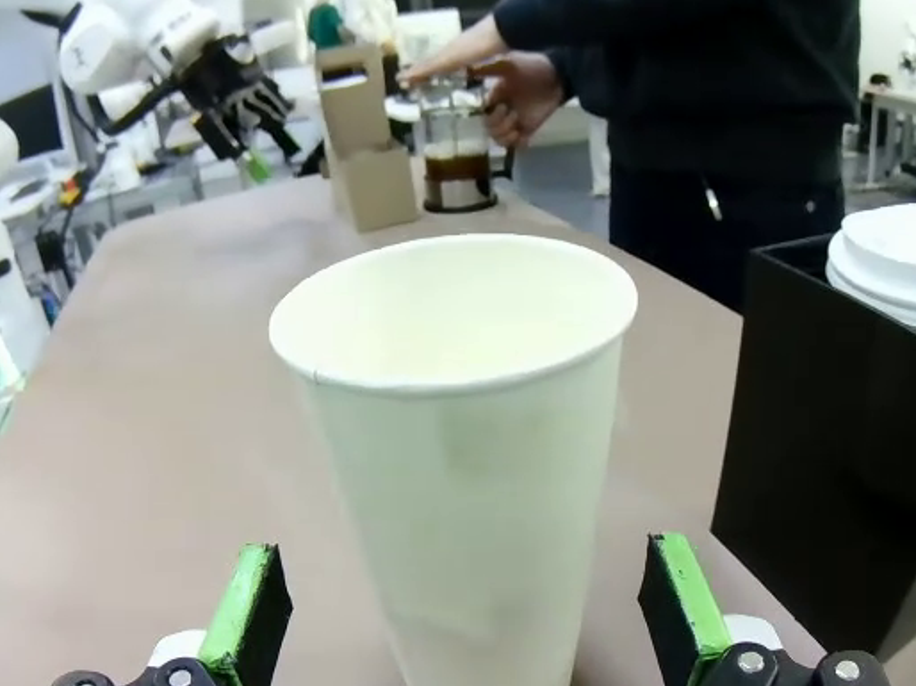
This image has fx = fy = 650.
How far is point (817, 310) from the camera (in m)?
0.197
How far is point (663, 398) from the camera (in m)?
0.396
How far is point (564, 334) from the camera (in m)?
0.180
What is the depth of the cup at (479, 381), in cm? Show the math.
True span ≈ 12.8 cm
Opposite edges: (424, 241), (578, 632)
Span in the image = √((578 − 424)² + (632 − 241)²) = 420 px
Depth = focal length × true span ÷ span in the image = 650 × 12.8 ÷ 420 = 19.8 cm
